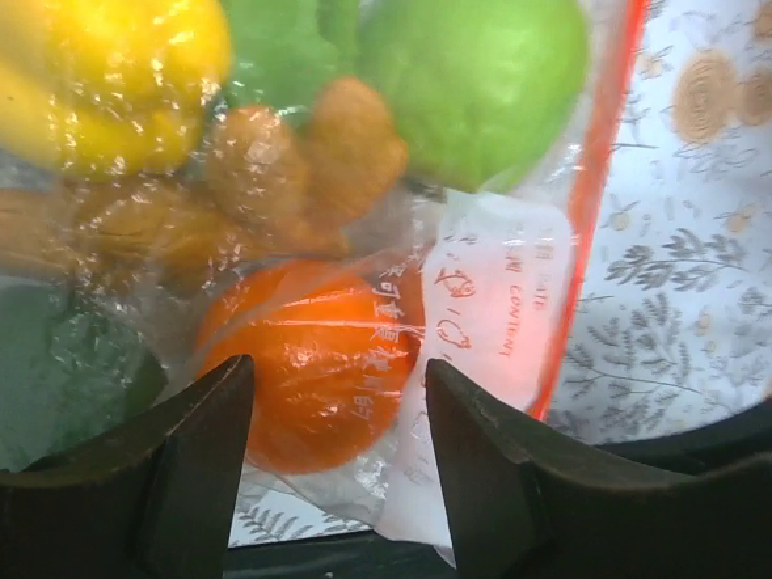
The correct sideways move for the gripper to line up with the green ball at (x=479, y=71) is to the right.
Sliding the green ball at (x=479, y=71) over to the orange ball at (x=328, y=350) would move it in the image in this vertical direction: down.
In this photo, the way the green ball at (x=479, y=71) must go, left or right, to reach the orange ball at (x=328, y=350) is left.
